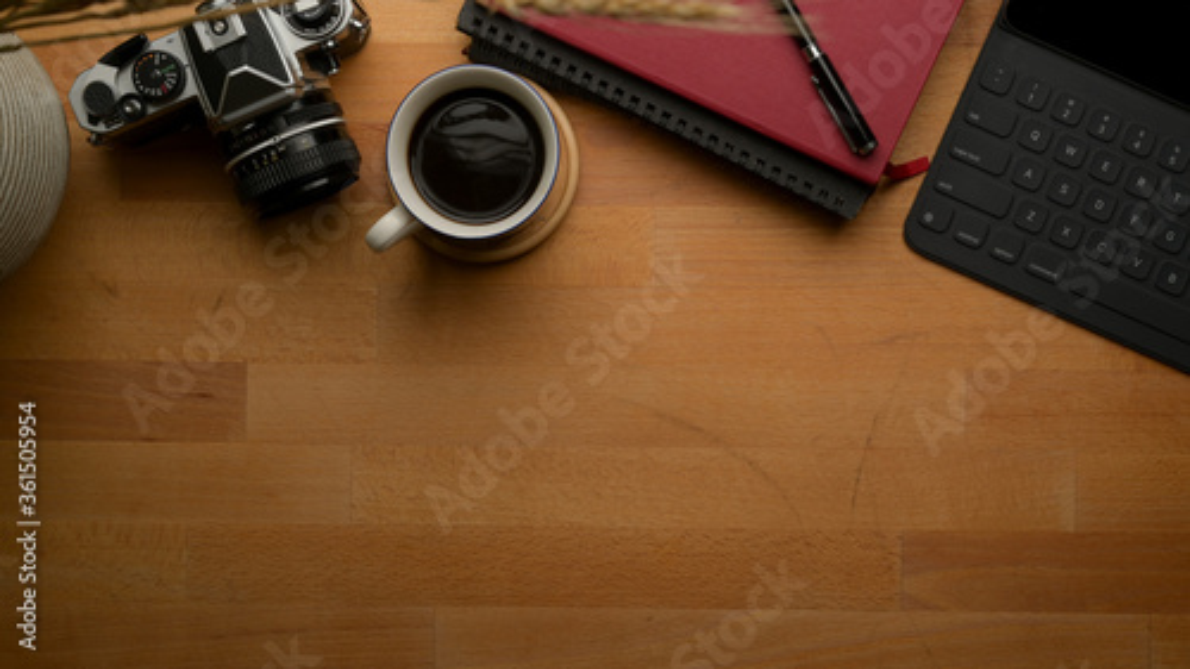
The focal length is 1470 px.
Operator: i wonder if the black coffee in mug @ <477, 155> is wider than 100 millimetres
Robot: No
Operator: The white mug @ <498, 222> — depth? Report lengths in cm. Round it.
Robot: 65 centimetres
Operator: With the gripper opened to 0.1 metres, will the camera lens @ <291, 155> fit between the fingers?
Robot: Yes
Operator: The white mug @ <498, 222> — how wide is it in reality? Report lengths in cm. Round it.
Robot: 9 centimetres
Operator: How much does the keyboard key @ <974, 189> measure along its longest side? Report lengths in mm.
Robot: 37 millimetres
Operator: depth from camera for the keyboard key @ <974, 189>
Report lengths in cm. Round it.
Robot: 68 centimetres
